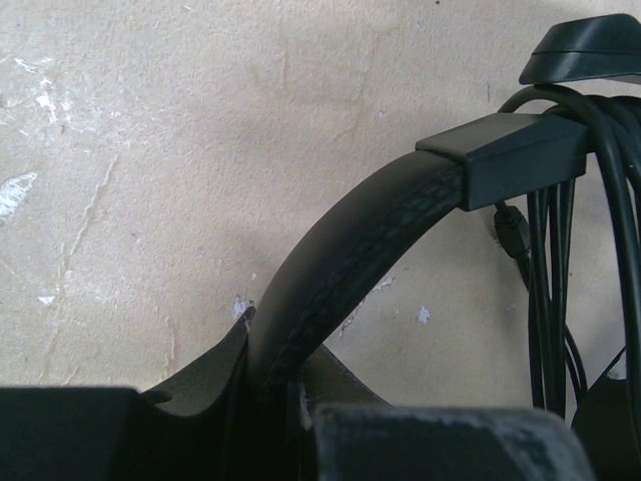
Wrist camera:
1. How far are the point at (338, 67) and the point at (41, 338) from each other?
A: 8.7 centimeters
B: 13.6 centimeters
B
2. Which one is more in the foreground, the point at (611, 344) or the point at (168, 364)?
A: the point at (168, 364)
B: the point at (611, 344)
A
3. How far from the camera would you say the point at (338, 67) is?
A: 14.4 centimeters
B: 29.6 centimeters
A
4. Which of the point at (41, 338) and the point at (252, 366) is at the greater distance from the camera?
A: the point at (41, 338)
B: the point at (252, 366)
A
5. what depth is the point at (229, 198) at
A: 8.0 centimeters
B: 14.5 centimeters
B
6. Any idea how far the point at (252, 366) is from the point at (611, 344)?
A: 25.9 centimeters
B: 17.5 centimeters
B
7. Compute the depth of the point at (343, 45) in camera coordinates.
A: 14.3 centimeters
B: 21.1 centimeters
A
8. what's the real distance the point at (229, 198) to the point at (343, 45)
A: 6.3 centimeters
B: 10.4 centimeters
A
